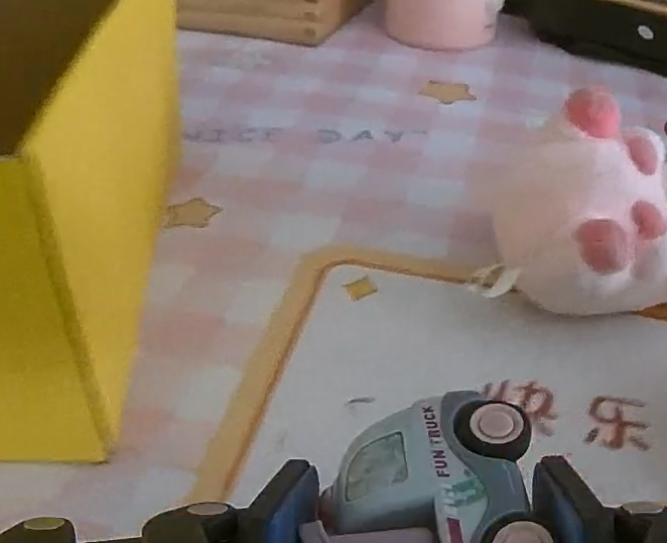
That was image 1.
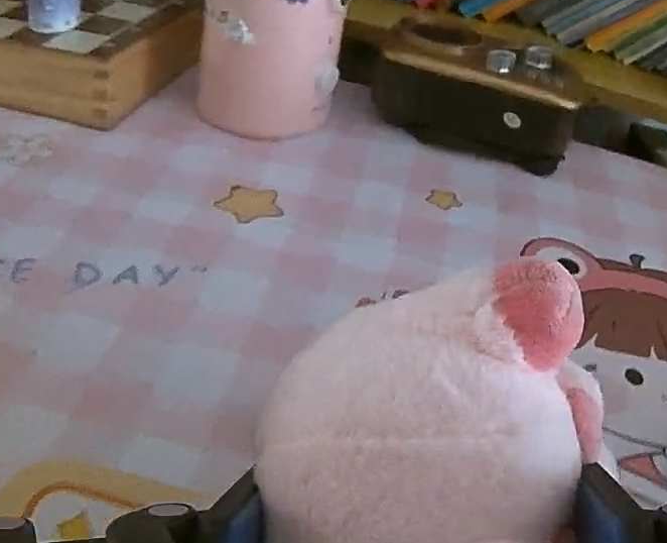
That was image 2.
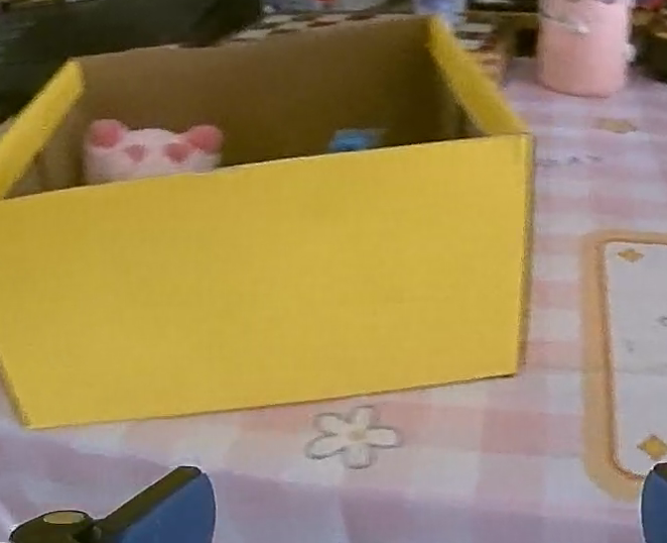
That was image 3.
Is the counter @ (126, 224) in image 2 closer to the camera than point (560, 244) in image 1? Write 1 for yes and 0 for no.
0
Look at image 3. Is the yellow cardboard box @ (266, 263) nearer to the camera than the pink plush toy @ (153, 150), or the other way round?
the yellow cardboard box
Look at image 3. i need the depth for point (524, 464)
28.7cm
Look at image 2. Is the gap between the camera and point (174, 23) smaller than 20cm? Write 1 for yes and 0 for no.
0
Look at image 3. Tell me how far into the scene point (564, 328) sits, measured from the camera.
35.7cm
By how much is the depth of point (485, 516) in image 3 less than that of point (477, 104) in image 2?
17.2cm
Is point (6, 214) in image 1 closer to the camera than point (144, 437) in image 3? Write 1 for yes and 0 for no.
1
